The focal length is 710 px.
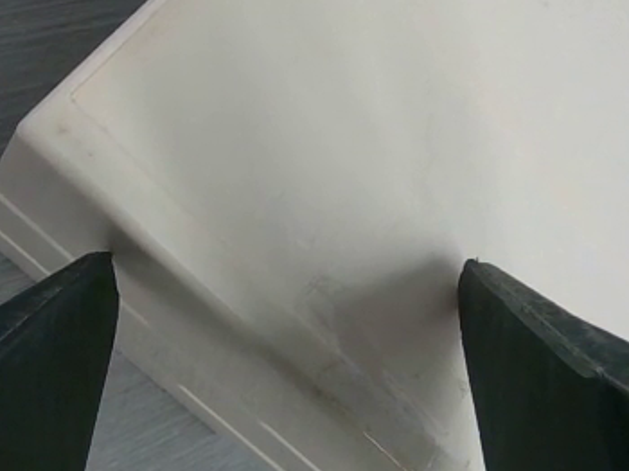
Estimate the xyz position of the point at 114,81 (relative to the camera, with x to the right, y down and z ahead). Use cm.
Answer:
(-3.4, -2.6, 11.8)

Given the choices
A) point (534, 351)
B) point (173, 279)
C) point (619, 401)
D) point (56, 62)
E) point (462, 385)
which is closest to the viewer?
point (619, 401)

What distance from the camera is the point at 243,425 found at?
253mm

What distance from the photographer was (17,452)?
9.7 centimetres

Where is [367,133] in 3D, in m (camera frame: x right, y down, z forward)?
(0.011, -0.021, 0.142)

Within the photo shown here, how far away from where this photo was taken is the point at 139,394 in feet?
1.165

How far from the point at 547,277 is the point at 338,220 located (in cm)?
5.8

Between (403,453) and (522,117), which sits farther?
(522,117)

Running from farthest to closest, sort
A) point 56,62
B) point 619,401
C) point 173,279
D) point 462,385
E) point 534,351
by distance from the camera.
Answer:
point 56,62 > point 462,385 > point 173,279 > point 534,351 > point 619,401

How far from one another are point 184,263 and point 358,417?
1.82 inches

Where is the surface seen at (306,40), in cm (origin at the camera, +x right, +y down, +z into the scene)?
(-0.2, -3.8, 13.6)

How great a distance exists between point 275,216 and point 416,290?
0.035m

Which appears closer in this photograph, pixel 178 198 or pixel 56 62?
pixel 178 198

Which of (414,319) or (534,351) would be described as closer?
(534,351)

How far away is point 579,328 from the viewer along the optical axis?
10.5cm

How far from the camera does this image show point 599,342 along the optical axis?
9.9cm

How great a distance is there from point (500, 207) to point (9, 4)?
10.91 inches

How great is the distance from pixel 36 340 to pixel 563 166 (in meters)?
0.125

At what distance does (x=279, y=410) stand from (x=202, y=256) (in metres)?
0.066

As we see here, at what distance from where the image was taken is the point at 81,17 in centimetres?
34.7

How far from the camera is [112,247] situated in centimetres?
13.7

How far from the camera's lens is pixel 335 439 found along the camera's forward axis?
0.160m

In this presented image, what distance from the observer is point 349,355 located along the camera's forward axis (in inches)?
5.44
